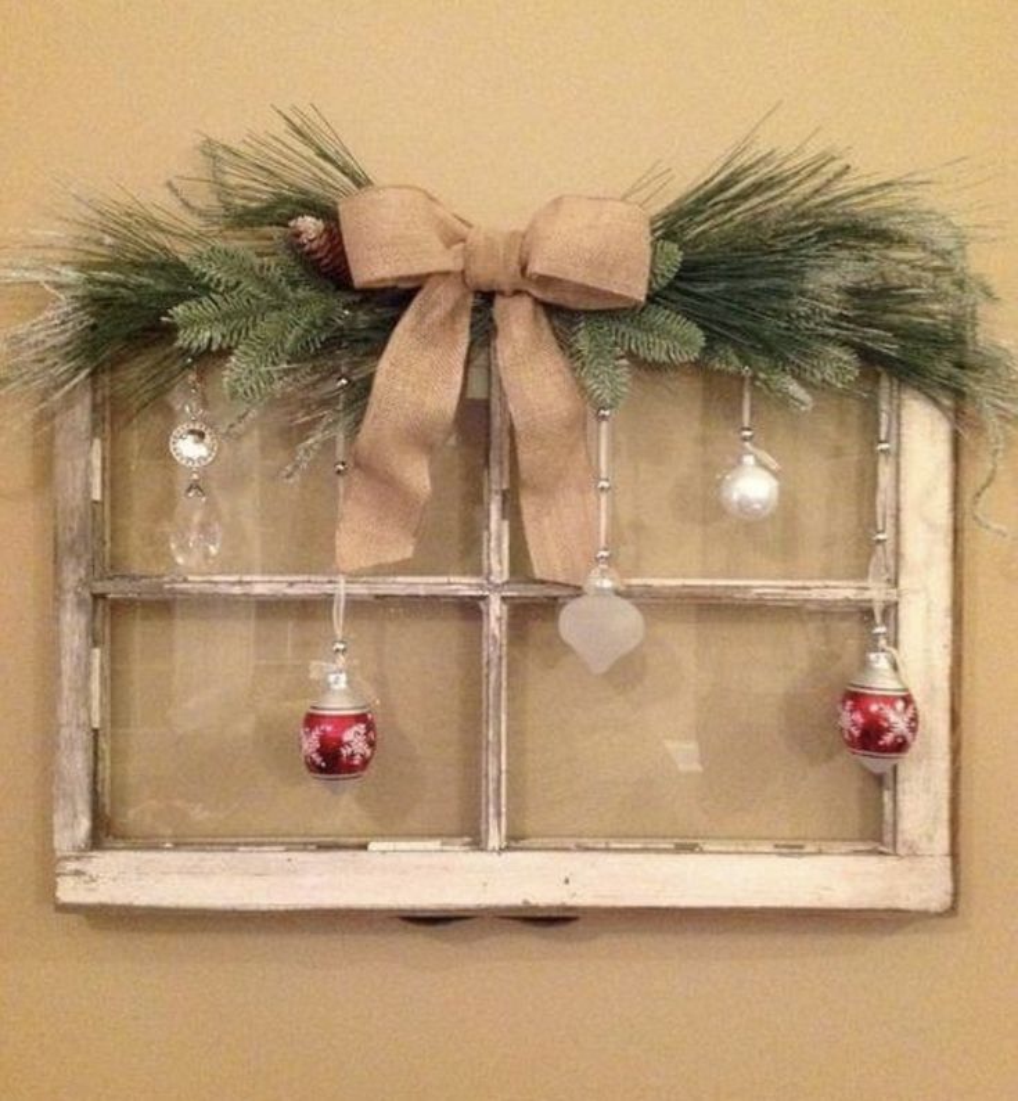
Q: Guess the length of the pine cone. Tell me briefly.
A: Roughly 0.07m at its longest.
Q: Figure out the length of the hanging ornament seen at 880,675. Tell me briefly.
A: 0.32m.
Q: Length of the old wooden window frame seen at 490,859 (longest side)? Tell me briefly.
A: It measures roughly 0.74m.
Q: Let me know the depth of the old wooden window frame seen at 490,859. Tell me briefly.
A: I'd say 1.34m.
